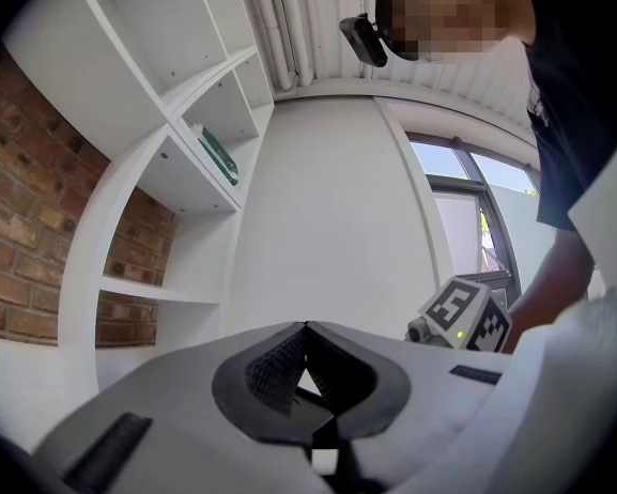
Q: Could you check which is nearer to the camera, the point at [396, 153] or the point at [228, 345]?
A: the point at [228, 345]
Q: Depth of the point at [438, 180] from the viewer? Give it in inches.
A: 43.3 inches
Q: Checking: how far is the point at [368, 348] from my camera right now? Give it in inches.
A: 2.6 inches
Q: Camera-to-point at [435, 160] range? Give it in inches.
A: 51.1 inches
Q: How far is the point at [435, 160] located from the point at [228, 345]? Give it in inches.
A: 81.1 inches
Q: camera to the point at [281, 372] distance pls
Give it in inches.
A: 2.9 inches
